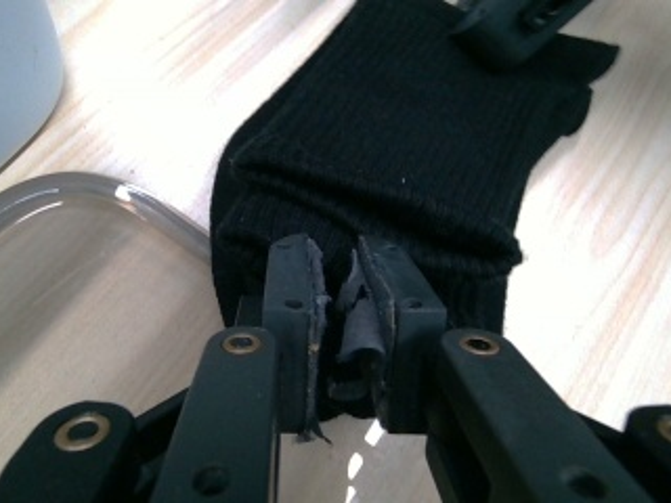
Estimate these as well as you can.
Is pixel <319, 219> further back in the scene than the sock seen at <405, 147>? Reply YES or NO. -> NO
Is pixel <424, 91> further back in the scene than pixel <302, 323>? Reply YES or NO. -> YES
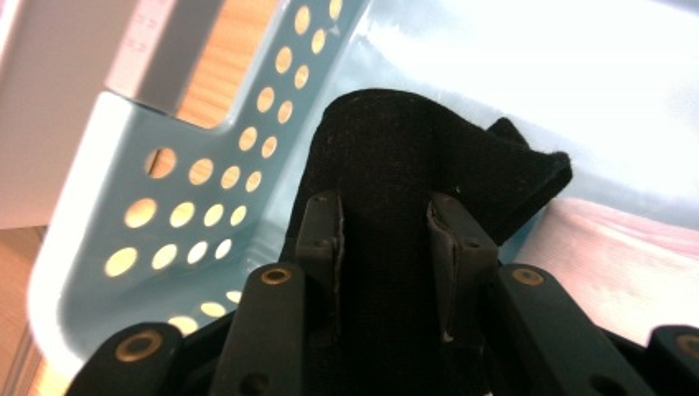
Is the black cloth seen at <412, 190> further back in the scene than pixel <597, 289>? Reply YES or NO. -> NO
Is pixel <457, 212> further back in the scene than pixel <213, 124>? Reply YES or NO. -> NO
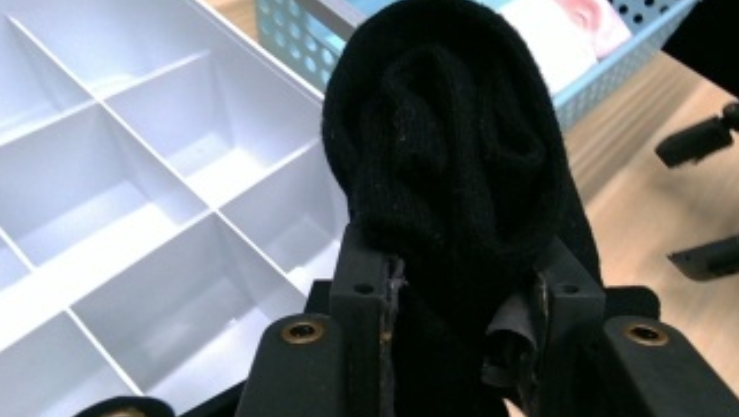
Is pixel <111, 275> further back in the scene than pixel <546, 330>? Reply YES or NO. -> YES
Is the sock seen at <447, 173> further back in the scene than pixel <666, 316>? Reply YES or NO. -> NO
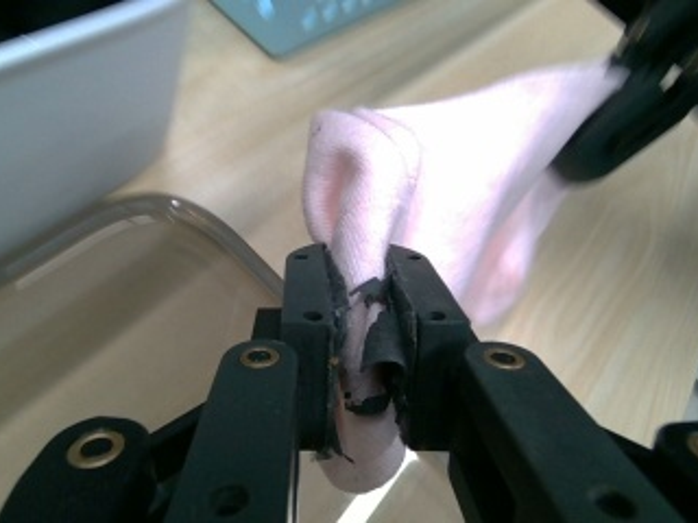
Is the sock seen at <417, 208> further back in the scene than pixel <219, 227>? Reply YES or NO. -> NO
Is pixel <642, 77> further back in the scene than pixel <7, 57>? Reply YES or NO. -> YES
